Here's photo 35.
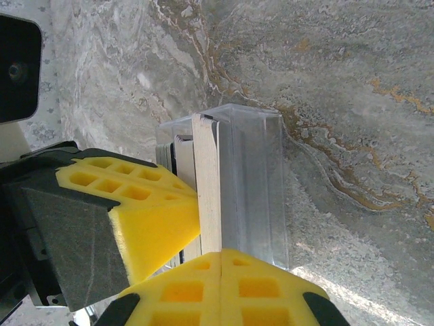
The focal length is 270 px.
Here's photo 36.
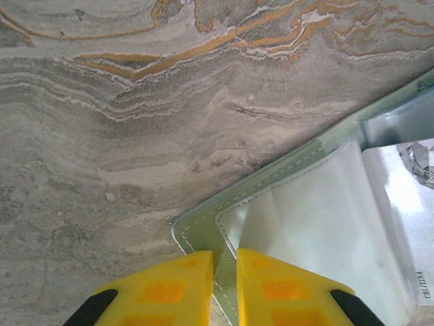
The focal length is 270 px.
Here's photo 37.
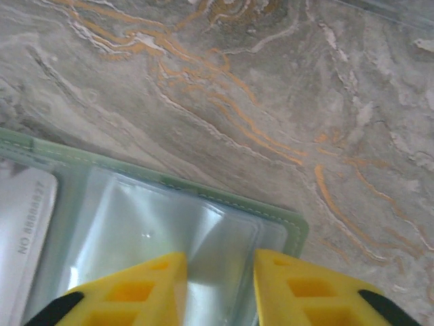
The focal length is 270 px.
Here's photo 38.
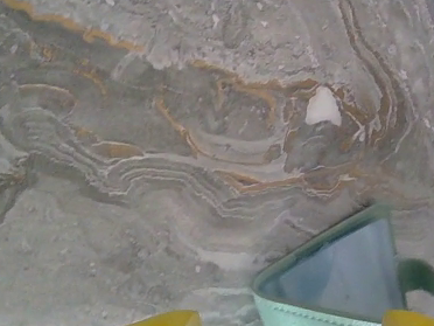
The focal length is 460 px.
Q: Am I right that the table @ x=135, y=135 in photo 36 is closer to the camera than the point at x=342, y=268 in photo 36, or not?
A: Yep
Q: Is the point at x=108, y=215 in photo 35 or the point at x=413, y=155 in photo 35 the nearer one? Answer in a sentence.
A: Of the point at x=108, y=215 in photo 35 and the point at x=413, y=155 in photo 35, nearest the camera position is the point at x=108, y=215 in photo 35.
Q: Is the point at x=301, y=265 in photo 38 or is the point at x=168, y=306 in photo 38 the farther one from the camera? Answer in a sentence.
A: Of the pair the point at x=301, y=265 in photo 38 and the point at x=168, y=306 in photo 38, the one farther out is the point at x=301, y=265 in photo 38.
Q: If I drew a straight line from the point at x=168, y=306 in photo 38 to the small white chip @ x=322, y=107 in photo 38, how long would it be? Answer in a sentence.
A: In the real scene, the point at x=168, y=306 in photo 38 and the small white chip @ x=322, y=107 in photo 38 are separated by 10.8cm, point to point.
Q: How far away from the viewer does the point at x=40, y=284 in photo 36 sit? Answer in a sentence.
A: The picture puts the point at x=40, y=284 in photo 36 at a depth of 8.2cm.
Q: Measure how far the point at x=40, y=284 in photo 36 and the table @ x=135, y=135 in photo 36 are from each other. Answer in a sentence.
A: A straight line from the point at x=40, y=284 in photo 36 to the table @ x=135, y=135 in photo 36 would be 5.5cm long.
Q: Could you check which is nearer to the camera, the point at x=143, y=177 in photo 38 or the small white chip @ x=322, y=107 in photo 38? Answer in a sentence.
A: For the point at x=143, y=177 in photo 38 versus the small white chip @ x=322, y=107 in photo 38, closer to the camera is the point at x=143, y=177 in photo 38.
